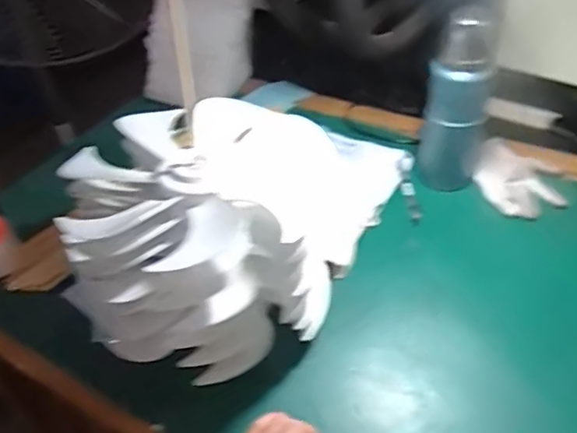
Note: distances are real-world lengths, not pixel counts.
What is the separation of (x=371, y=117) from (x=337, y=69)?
39.9cm

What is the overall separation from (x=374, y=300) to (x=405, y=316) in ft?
0.133

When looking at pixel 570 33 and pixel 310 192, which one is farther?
pixel 570 33

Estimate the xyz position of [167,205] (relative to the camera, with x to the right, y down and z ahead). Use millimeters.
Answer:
(-119, -11, 539)

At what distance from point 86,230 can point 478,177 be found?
54.5 centimetres

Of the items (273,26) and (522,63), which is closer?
(522,63)

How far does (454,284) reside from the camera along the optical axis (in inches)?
27.44

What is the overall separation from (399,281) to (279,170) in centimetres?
20.7

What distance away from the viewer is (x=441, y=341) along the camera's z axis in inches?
25.49

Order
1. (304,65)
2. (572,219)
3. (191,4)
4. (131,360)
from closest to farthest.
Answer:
(131,360), (572,219), (191,4), (304,65)

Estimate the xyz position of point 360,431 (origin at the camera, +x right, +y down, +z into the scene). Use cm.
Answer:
(7.2, 21.8, 56.0)

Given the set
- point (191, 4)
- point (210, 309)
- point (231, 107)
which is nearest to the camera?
point (210, 309)

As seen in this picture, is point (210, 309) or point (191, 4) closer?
point (210, 309)

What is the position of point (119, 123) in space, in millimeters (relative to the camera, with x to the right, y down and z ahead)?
(-194, -107, 627)

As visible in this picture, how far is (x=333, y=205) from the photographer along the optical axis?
70.1 cm

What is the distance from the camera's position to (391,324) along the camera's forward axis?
2.158 feet

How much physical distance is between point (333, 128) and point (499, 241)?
32.6 centimetres

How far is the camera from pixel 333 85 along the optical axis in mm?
1369

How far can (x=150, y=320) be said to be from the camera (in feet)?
1.856

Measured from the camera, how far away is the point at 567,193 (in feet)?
2.588

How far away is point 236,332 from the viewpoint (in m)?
0.525

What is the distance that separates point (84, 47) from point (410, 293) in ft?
2.755

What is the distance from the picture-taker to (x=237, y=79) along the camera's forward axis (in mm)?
1027
